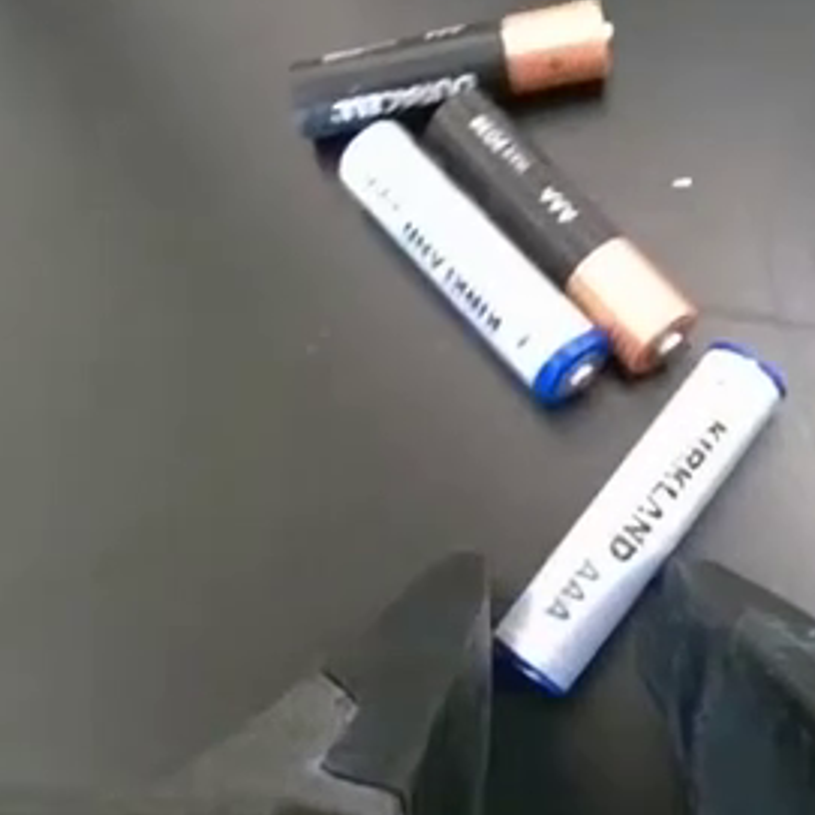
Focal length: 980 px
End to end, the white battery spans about 1.6 inches.
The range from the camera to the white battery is 3.8 inches.
